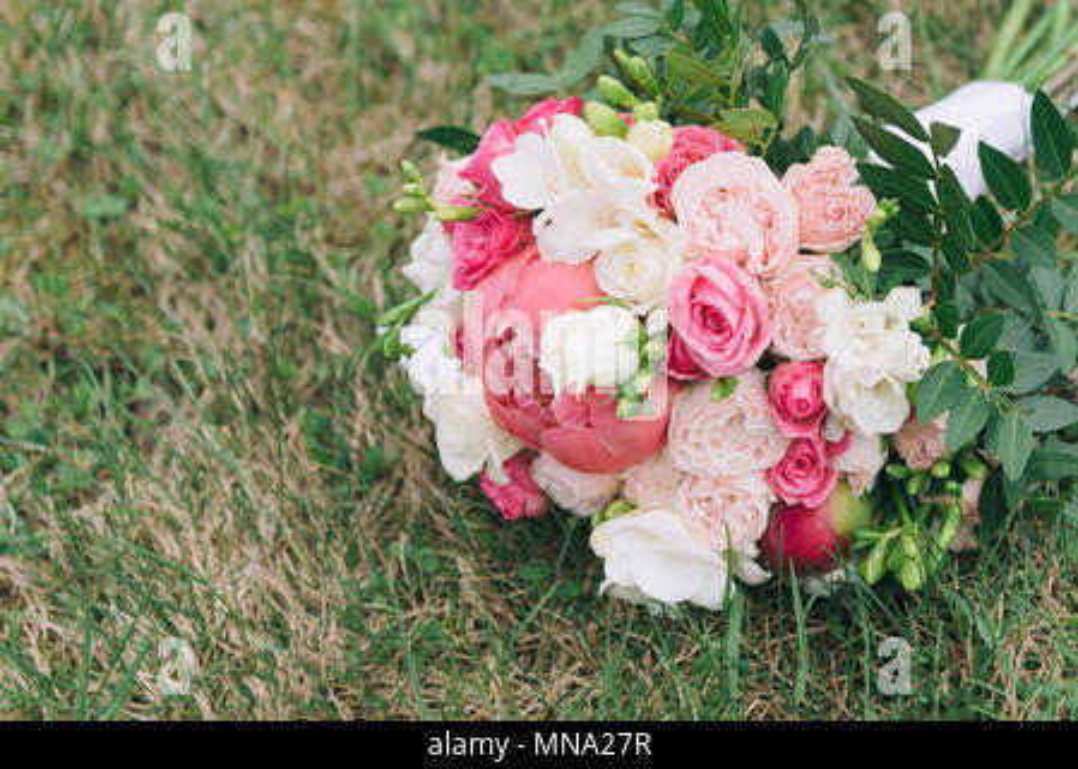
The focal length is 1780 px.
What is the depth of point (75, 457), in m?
0.904
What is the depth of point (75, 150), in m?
1.030
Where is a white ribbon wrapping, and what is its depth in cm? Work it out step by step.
Location: (980, 126)
Edges: (877, 162), (1028, 94)
Size in the image = sqrt((1028 - 877)^2 + (162 - 94)^2) = 166 px
True size ≈ 8.1 cm
Depth = focal length * true size / size in the image = 1780 * 8.1 / 166 = 86.9 cm
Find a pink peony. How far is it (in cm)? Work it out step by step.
Location: (531, 390)
Edges: (488, 275), (620, 469)
Size in the image = sqrt((620 - 488)^2 + (469 - 275)^2) = 235 px
True size ≈ 9.6 cm
Depth = focal length * true size / size in the image = 1780 * 9.6 / 235 = 72.7 cm
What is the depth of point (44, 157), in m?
1.023
